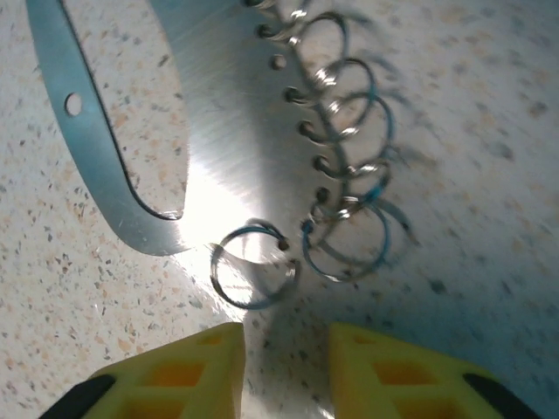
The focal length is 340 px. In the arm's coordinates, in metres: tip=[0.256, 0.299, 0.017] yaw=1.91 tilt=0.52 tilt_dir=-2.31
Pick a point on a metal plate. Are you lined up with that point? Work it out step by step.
Metal plate: pixel (249, 169)
Going straight down, the gripper lands at: (290, 332)
Gap right in the image ≈ -0.012 m
Gap up in the image ≈ 0.048 m
Image right, in the arm's axes = (cos(yaw), sin(yaw)) = (cos(1.91), sin(1.91)) = (-0.333, 0.943)
Image up, in the arm's axes = (-sin(yaw), cos(yaw)) = (-0.943, -0.333)
Move = gap right * image right + gap up * image up = -0.012 * (-0.333, 0.943) + 0.048 * (-0.943, -0.333) = (-0.041, -0.027) m
Goal = tip + move = (0.256, 0.299) + (-0.041, -0.027) = (0.215, 0.272) m
Distance to move = sqrt((-0.041)^2 + (-0.027)^2) = 0.049 m
Lined up (within 0.02 m)? 0.049 >= 0.02, so no
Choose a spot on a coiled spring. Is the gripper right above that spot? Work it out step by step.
Coiled spring: pixel (320, 82)
Going straight down, the gripper lands at: (290, 332)
Gap right in the image ≈ 0.010 m
Gap up in the image ≈ 0.070 m
Image right, in the arm's axes = (cos(yaw), sin(yaw)) = (cos(1.91), sin(1.91)) = (-0.333, 0.943)
Image up, in the arm's axes = (-sin(yaw), cos(yaw)) = (-0.943, -0.333)
Move = gap right * image right + gap up * image up = 0.010 * (-0.333, 0.943) + 0.070 * (-0.943, -0.333) = (-0.069, -0.014) m
Goal = tip + move = (0.256, 0.299) + (-0.069, -0.014) = (0.187, 0.285) m
Distance to move = sqrt((-0.069)^2 + (-0.014)^2) = 0.070 m
Lined up (within 0.02 m)? 0.070 >= 0.02, so no
